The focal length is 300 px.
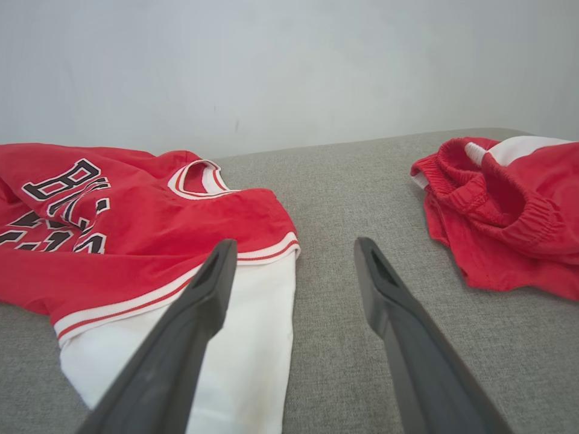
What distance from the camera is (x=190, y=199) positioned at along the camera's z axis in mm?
265

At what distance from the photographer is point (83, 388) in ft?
0.484

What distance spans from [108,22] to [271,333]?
55.8 cm

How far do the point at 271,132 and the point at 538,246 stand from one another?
471 mm

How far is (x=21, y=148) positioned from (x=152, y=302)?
237 mm

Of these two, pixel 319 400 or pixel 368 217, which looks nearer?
pixel 319 400

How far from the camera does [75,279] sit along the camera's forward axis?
200 millimetres

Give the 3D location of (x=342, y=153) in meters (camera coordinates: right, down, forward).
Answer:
(0.065, -0.078, 0.368)

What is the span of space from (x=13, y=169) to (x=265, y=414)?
1.059 feet

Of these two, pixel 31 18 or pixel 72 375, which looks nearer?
pixel 72 375

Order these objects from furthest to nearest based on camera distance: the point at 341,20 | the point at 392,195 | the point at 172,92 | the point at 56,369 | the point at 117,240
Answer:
1. the point at 172,92
2. the point at 341,20
3. the point at 392,195
4. the point at 117,240
5. the point at 56,369

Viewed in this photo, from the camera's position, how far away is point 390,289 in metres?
0.084

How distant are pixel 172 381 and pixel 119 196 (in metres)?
0.216

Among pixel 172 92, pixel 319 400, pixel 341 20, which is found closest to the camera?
pixel 319 400

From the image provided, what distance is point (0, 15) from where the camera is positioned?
48.3 cm

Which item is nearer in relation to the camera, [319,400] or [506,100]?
[319,400]

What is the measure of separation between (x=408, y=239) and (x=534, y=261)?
0.077 metres

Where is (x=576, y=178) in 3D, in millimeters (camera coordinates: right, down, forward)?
(205, -28, 198)

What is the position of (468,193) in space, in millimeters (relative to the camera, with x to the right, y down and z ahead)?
(119, -16, 193)

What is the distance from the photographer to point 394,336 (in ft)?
0.237

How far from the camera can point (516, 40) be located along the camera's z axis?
467mm

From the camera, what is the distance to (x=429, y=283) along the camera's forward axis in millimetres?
181

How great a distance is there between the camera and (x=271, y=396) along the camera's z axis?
0.137m
